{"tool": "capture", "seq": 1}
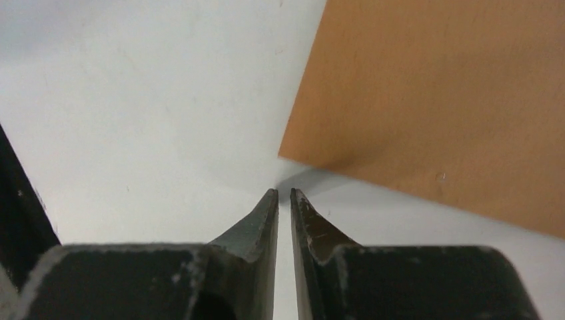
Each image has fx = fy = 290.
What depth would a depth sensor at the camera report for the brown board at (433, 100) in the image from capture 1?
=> 0.14 m.
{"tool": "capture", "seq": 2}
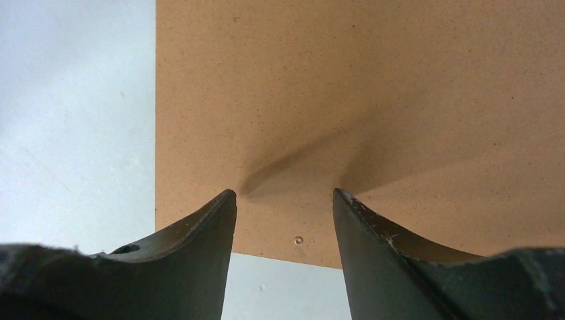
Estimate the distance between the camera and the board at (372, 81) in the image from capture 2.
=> 0.13 m.
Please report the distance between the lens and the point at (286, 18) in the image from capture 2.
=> 0.13 m.
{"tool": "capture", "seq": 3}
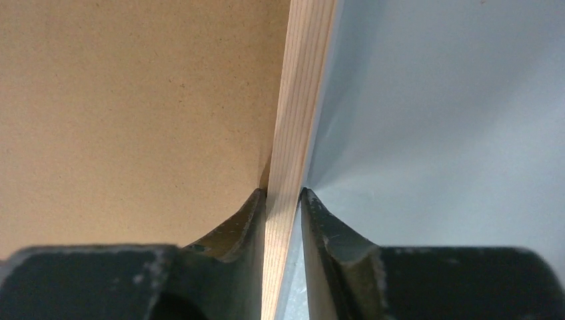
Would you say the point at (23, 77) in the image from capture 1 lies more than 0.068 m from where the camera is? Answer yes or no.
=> Yes.
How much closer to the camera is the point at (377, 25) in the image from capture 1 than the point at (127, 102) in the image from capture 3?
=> 0.03 m.
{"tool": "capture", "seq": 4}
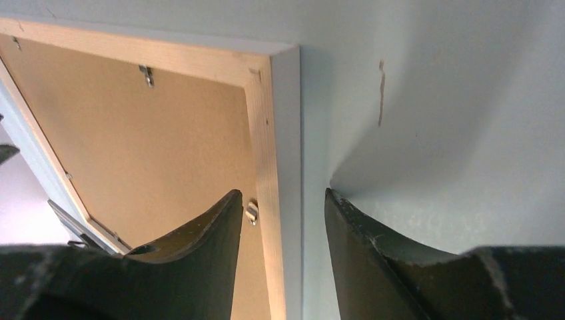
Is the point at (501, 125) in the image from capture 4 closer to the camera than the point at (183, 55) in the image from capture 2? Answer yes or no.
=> Yes.
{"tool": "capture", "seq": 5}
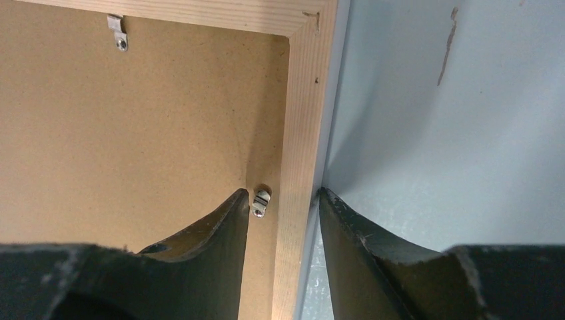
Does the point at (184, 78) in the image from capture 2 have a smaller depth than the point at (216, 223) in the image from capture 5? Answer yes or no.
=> No.
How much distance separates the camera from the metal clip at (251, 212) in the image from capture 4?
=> 0.18 m.
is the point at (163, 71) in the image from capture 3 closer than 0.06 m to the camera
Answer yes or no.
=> No.
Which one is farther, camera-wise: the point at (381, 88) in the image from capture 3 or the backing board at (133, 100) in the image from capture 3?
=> The backing board at (133, 100) in the image from capture 3.
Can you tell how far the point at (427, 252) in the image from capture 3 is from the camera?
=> 0.03 m.
